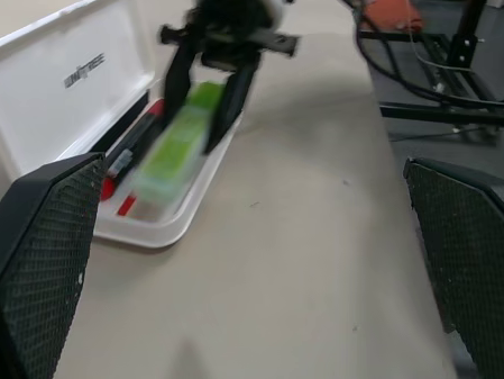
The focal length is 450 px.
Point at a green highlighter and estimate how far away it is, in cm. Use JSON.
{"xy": [163, 178], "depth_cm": 24.3}
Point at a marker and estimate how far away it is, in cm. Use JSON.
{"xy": [138, 141], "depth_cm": 30.1}
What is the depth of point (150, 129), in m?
0.315
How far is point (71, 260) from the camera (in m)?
0.080
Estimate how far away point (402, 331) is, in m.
0.200
